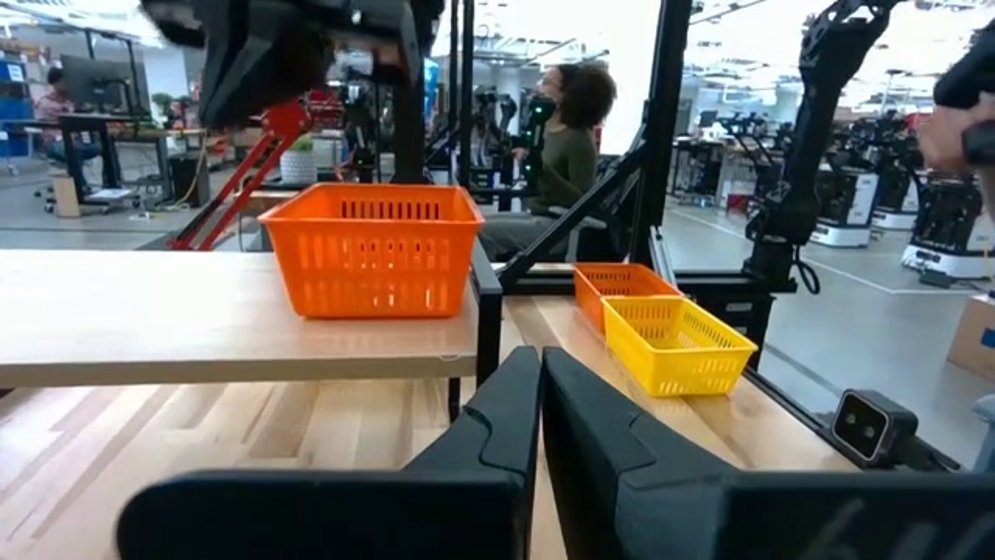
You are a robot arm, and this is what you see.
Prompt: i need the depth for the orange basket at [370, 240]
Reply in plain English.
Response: Roughly 26.0cm from the viewpoint.

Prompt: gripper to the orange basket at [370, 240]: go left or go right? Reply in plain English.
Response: It's left for the orange basket at [370, 240].

